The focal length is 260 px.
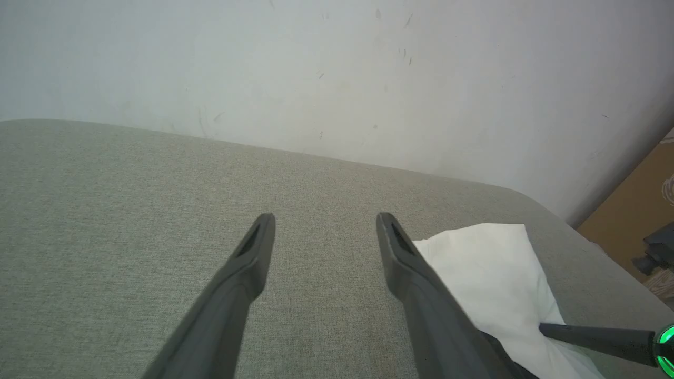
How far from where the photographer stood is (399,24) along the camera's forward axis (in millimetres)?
511

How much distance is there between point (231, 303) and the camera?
6.6 centimetres

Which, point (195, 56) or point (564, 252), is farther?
point (195, 56)

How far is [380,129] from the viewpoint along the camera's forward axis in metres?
0.64

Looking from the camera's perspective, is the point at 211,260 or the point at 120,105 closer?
the point at 211,260

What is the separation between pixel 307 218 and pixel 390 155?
17.36 inches

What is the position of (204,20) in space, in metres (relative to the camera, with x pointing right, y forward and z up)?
(-0.232, 0.458, 0.288)

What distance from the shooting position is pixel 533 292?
24.8 centimetres

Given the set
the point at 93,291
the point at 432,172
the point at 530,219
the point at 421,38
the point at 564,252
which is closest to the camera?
the point at 93,291

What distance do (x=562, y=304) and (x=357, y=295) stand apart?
0.26 m

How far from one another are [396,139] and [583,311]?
0.47 meters

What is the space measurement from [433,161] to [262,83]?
48.0cm

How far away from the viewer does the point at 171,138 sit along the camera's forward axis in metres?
0.41

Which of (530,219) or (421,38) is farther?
(421,38)

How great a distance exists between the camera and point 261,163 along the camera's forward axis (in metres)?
0.39

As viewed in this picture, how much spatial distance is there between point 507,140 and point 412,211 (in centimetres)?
53.7

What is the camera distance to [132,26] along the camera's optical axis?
1.459 ft

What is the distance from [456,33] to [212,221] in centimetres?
58.5

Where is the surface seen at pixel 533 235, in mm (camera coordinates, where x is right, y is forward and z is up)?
(324, 415, -87)

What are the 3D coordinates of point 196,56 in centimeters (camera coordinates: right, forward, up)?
(-26.1, 48.7, 23.7)

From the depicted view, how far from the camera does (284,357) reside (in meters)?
0.18

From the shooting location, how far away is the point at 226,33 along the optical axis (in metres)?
0.47

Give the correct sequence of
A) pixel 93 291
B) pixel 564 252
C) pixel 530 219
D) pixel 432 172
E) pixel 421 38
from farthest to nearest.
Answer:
1. pixel 432 172
2. pixel 421 38
3. pixel 530 219
4. pixel 564 252
5. pixel 93 291
